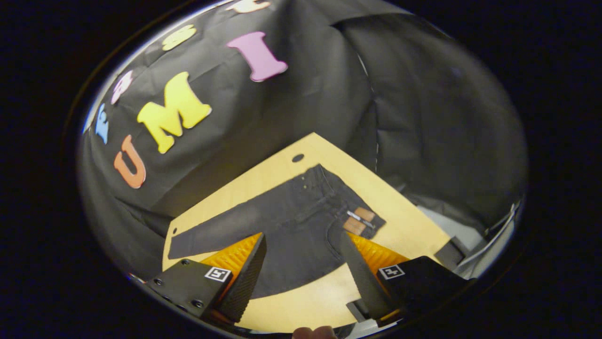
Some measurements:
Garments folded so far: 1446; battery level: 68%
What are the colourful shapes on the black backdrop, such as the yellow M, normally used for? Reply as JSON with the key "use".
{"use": "spelling out words"}
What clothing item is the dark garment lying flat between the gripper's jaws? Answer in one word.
Pants
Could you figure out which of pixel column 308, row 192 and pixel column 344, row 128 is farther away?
pixel column 344, row 128
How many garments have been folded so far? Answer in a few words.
1446 garments
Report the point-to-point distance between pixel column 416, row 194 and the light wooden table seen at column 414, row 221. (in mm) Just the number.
803
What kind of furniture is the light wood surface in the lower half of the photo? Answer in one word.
Table
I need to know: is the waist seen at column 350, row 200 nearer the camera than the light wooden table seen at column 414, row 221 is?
nope
